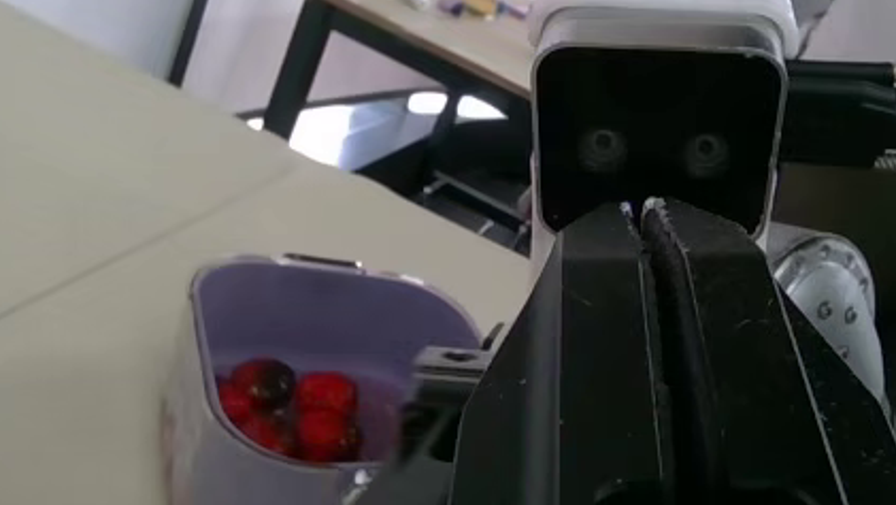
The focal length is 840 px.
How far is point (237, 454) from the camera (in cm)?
30.3
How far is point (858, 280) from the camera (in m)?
0.258
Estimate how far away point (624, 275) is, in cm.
7.2
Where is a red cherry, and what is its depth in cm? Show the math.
Location: (326, 391)
Edge pixels: (296, 394), (356, 394)
Size in pixels = 356 - 296 = 60 px
Physical size: about 2.9 cm
Depth = focal length * physical size / size in pixels = 840 * 2.9 / 60 = 40.6 cm
